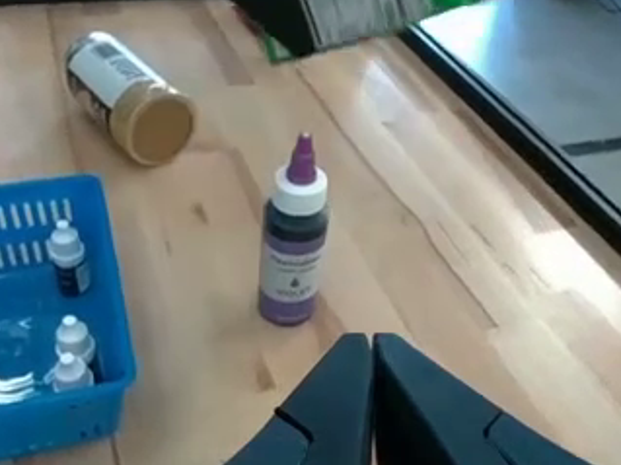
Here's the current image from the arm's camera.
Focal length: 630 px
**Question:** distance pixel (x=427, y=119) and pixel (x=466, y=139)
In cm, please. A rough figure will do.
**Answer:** 4 centimetres

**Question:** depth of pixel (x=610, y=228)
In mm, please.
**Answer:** 460 millimetres

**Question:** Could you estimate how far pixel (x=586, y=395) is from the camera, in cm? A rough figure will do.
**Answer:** 35 centimetres

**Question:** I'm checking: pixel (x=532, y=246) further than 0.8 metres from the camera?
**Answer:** nope

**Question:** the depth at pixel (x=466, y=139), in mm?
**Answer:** 550 millimetres

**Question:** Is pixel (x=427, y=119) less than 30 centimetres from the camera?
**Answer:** nope

